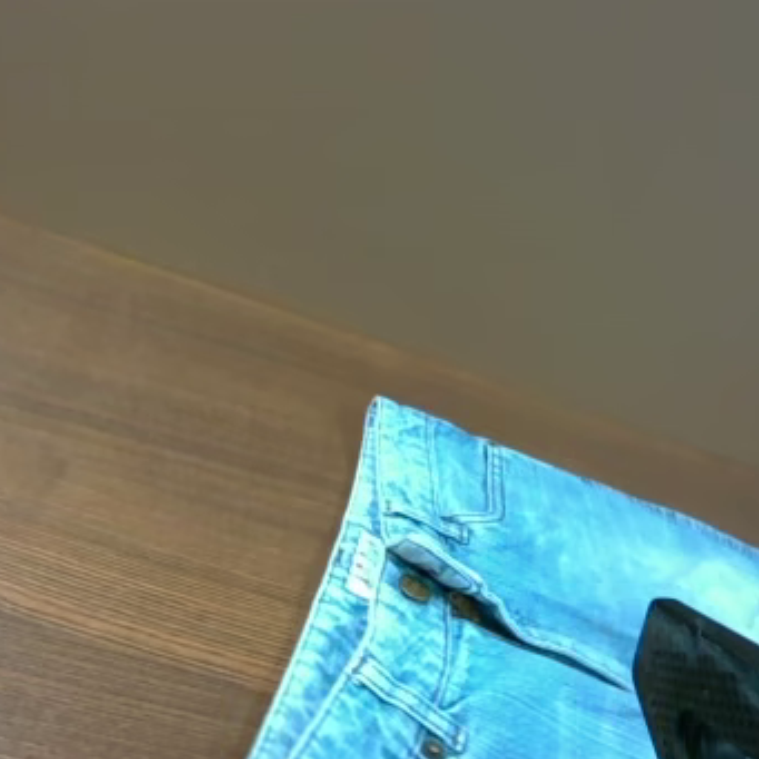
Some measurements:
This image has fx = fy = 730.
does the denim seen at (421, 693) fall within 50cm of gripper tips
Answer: yes
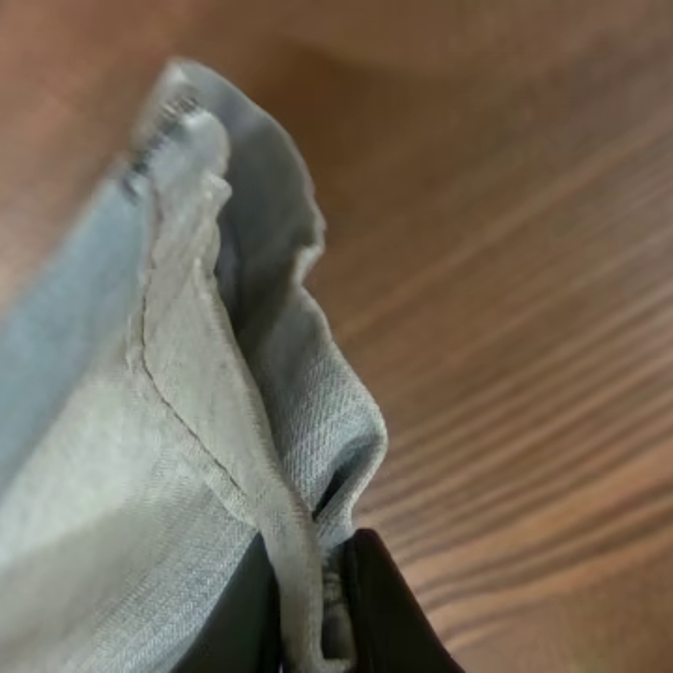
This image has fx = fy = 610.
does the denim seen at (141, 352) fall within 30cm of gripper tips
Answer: yes
